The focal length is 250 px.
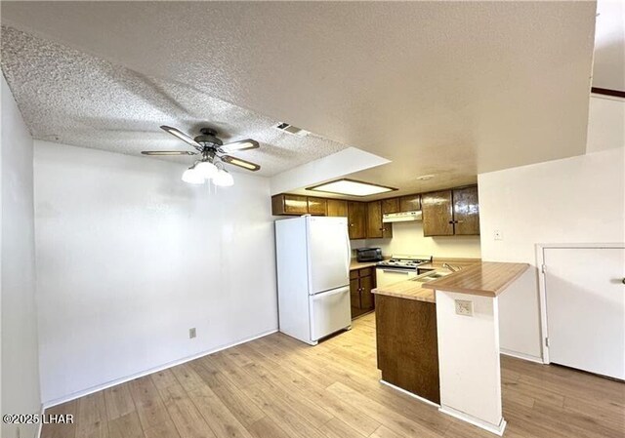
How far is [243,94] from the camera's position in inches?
45.6

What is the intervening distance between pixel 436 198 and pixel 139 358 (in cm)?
441

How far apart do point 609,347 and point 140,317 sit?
446 centimetres

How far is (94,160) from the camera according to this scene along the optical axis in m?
2.47

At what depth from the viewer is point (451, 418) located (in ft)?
6.14

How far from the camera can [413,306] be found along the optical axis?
7.12 ft

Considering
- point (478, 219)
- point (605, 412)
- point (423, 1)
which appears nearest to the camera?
point (423, 1)

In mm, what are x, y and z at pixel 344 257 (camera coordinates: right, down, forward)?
(482, 578, 3822)

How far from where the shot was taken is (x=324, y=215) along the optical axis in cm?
424

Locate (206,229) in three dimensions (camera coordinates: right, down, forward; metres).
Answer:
(-1.35, 0.14, 3.20)

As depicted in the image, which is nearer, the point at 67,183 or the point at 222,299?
the point at 67,183

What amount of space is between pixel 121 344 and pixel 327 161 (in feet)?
9.45

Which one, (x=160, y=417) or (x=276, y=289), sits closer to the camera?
(x=160, y=417)

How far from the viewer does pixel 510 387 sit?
7.16 ft

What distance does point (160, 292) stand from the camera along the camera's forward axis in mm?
2807

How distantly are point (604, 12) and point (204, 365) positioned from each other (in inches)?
176

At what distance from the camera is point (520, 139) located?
1.89 meters

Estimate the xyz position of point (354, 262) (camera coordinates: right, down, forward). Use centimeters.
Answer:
(79, 84, 480)

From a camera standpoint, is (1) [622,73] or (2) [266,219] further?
(2) [266,219]

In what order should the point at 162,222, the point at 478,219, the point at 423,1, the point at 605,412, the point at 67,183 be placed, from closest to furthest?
the point at 423,1, the point at 605,412, the point at 67,183, the point at 162,222, the point at 478,219

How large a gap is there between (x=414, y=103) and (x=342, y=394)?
2347 mm

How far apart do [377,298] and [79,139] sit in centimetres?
307

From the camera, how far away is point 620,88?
2074 mm
